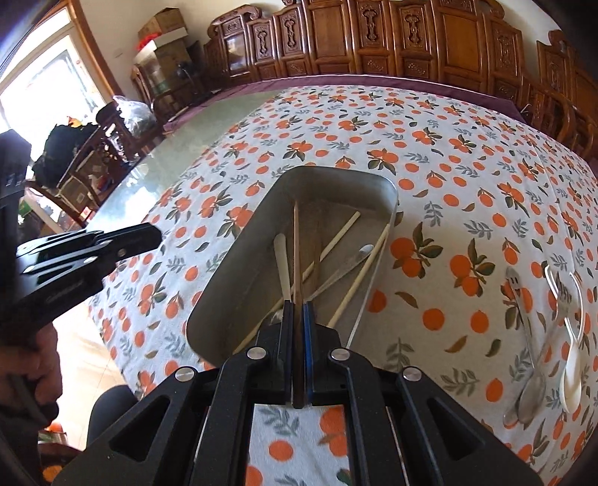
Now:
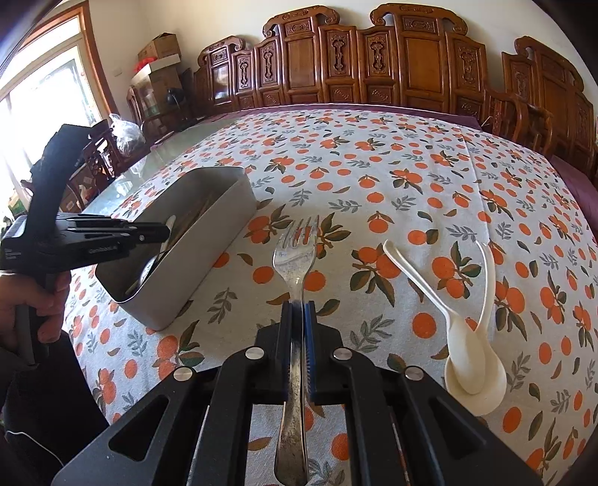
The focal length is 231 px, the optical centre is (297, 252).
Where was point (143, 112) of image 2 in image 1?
[151, 90]
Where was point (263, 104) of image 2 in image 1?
[287, 74]
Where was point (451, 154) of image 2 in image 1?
[531, 164]
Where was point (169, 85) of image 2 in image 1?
[178, 59]
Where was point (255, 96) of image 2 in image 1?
[277, 65]
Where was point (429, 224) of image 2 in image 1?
[541, 254]
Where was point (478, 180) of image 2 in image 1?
[557, 199]
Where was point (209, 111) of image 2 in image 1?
[225, 84]
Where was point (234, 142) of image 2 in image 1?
[294, 122]
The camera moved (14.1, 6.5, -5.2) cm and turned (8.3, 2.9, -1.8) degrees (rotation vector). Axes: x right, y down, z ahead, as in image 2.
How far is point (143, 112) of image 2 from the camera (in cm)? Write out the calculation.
In image 1: (151, 90)
Lens distortion: too large to triangulate
Depth by eye ~ 135.4 cm
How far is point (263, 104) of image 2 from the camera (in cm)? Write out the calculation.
In image 1: (287, 74)
Lens distortion: too large to triangulate
Depth by eye ~ 133.0 cm
